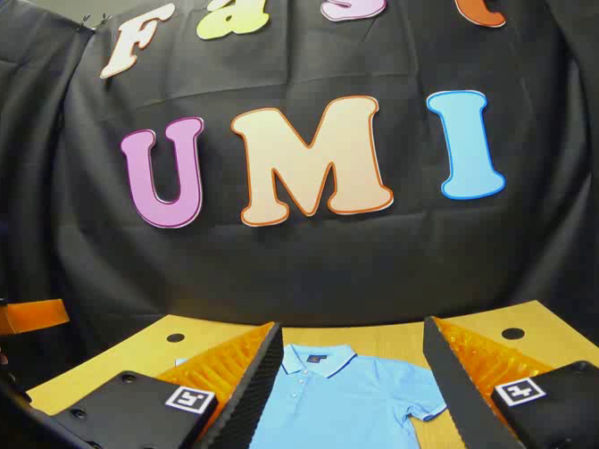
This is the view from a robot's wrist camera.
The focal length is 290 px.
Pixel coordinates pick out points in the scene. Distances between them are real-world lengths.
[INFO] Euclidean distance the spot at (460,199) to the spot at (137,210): 83 centimeters
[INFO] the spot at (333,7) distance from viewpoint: 61 centimeters
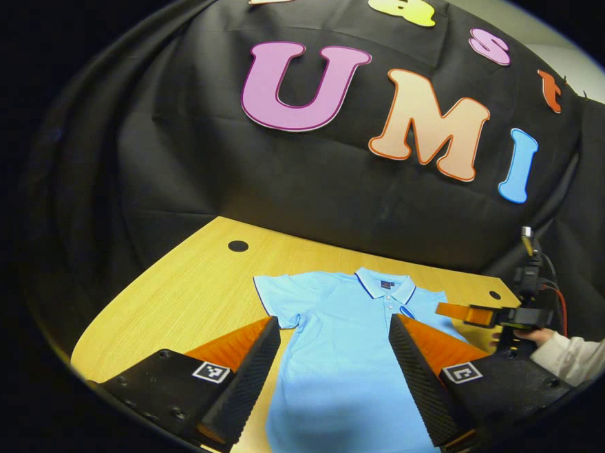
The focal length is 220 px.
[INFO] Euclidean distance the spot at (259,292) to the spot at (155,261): 52 centimeters
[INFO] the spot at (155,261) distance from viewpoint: 66 centimeters
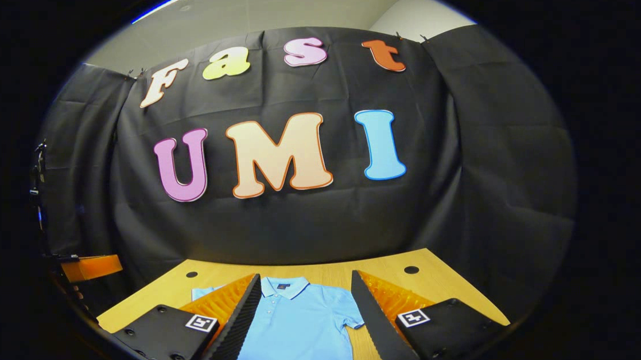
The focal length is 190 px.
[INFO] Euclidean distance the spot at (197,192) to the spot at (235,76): 57 centimeters
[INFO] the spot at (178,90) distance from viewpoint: 54 centimeters
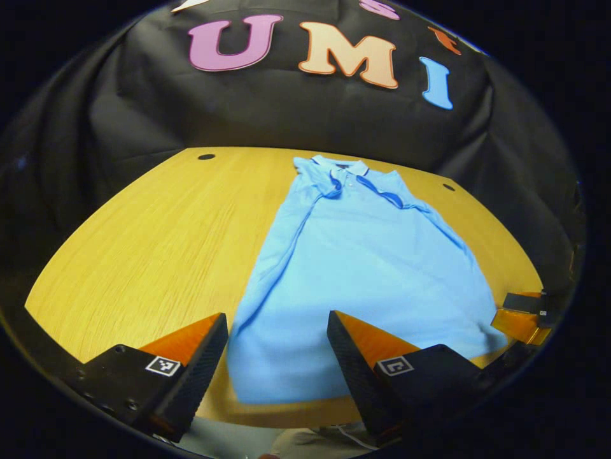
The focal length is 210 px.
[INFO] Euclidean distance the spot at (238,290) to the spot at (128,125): 77 centimeters
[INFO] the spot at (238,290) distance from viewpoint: 19 centimeters
